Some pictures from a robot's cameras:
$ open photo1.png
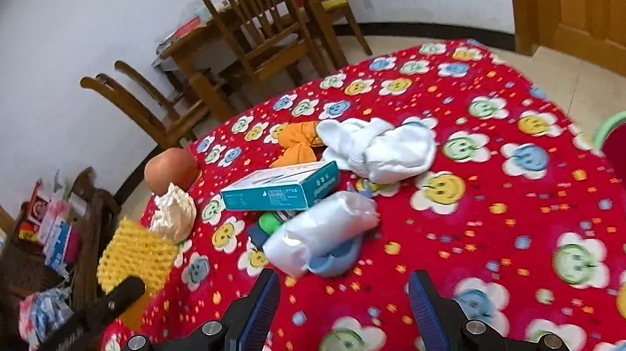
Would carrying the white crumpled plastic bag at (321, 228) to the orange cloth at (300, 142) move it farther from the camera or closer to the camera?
farther
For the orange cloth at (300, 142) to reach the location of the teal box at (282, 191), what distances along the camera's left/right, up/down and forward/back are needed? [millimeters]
0 to the left; 49 down; 66 back
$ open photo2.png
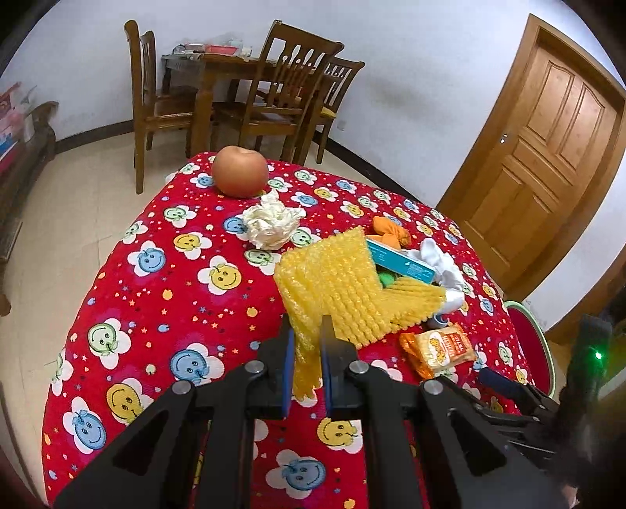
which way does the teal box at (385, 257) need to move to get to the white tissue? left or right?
left
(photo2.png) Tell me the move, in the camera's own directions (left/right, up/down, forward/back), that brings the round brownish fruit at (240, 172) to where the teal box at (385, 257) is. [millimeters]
162 to the right; 102 down; 29 back
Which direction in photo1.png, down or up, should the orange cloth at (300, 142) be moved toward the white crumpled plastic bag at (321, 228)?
down
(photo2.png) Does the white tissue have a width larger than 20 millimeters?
Yep.
